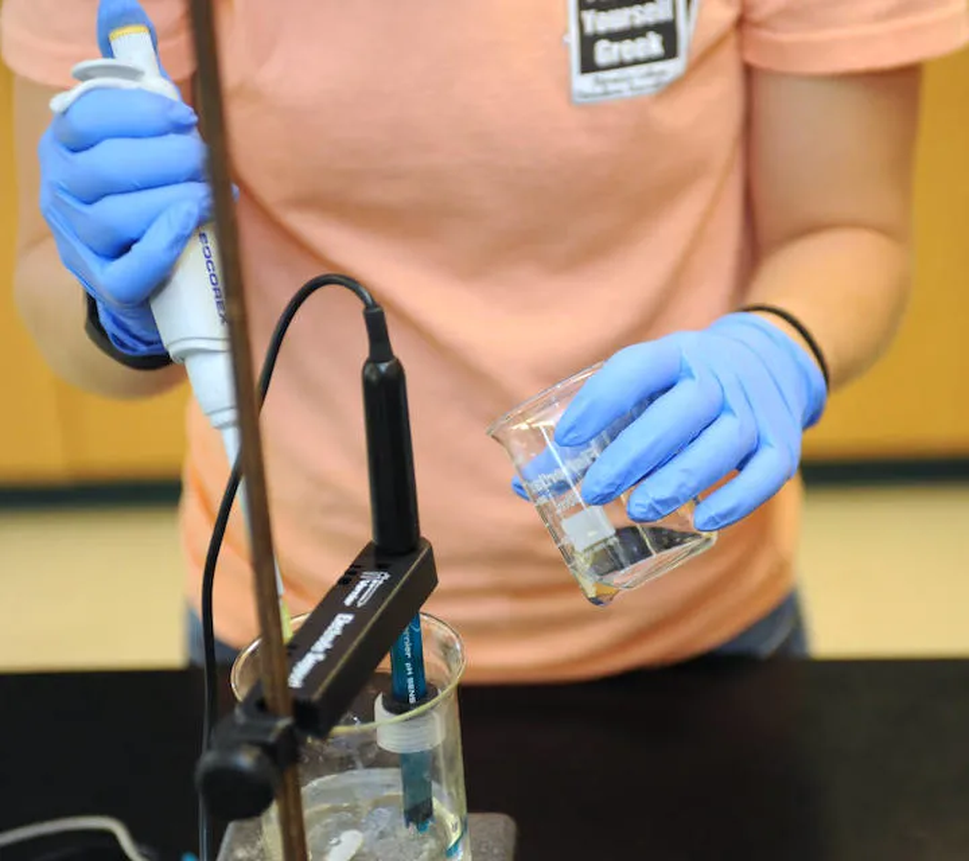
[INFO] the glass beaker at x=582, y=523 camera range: 79.5 centimeters.
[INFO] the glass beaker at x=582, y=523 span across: 7.0 centimeters.
